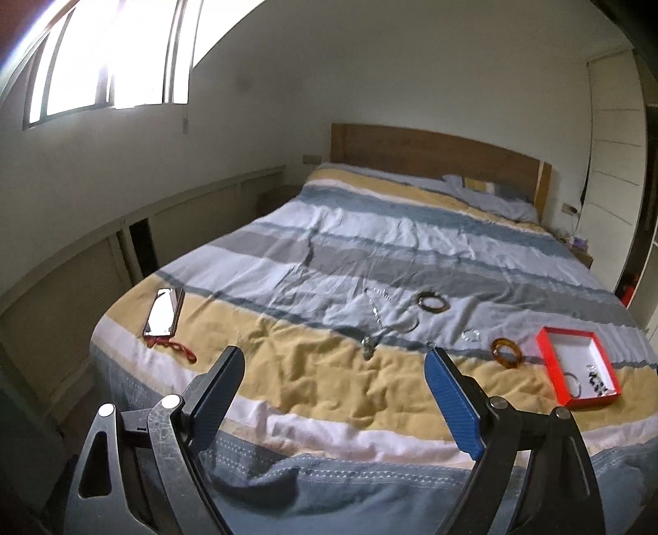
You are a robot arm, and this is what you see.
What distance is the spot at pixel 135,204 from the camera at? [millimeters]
879 millimeters
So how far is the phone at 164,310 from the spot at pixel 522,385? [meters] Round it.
0.73 meters
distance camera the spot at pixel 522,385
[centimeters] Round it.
32 centimeters
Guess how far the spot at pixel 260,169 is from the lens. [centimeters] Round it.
180 centimeters
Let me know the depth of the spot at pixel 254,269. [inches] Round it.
25 inches
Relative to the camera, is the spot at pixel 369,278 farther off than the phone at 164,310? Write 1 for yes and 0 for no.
1
